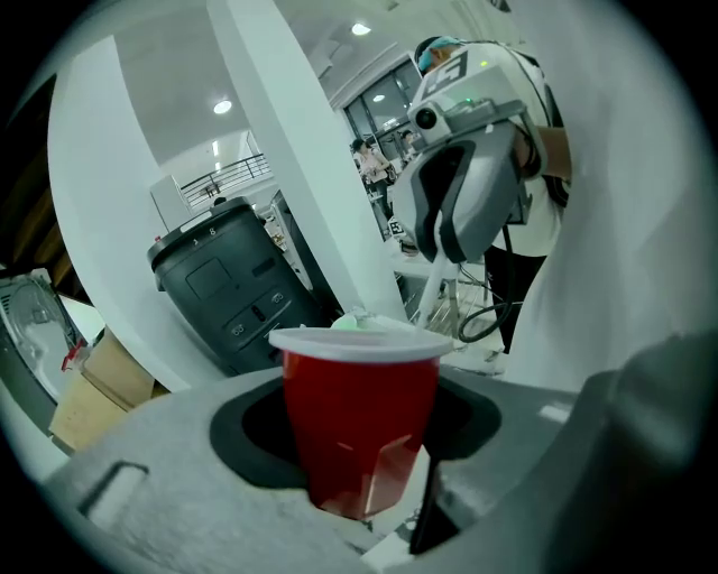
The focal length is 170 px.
<question>Please report the distance between the lens and the spot at (x=450, y=363). Measure in centimeters.</question>
<answer>29.3</answer>
<question>Out of the spot at (x=489, y=369) and the cup at (x=359, y=420), which is closer in?</question>
<answer>cup at (x=359, y=420)</answer>
<question>I need to know which of the spot at (x=233, y=343) and the spot at (x=346, y=209) is farther from the camera.</question>
<answer>spot at (x=233, y=343)</answer>
<question>Along the viewing direction, how far away is the spot at (x=322, y=194)? Measure in centimeters.</question>
<answer>47.8</answer>
<question>Find the distance between the spot at (x=386, y=303) and the camera. Measure in centimeters.</question>
<answer>74.9</answer>
<question>What distance is the spot at (x=339, y=260) from the camera at? Measure in centimeters.</question>
<answer>58.6</answer>
